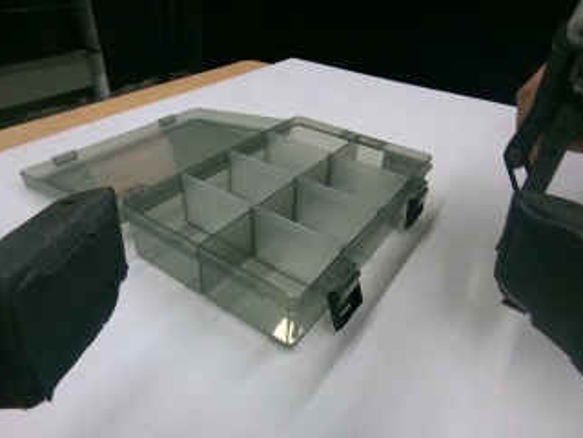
What distance separates pixel (283,318) from the camera in centimetres? Digits only.
Answer:
19.8
Depth estimate for pixel (332,192), please. (Unit: centimetres) Digits only.
Answer:
26.7
Please determine how far apart pixel (124,17) and pixel (465,236) are. (Unit: centimetres) Digits only.
Answer:
231.0
Could you estimate how far pixel (92,97) is from the camera in centimetres? Digits only.
Answer:
190.6
Find out if pixel (35,148) is farther than 20 centimeters from the camera
(Y/N)
Answer:
Y.
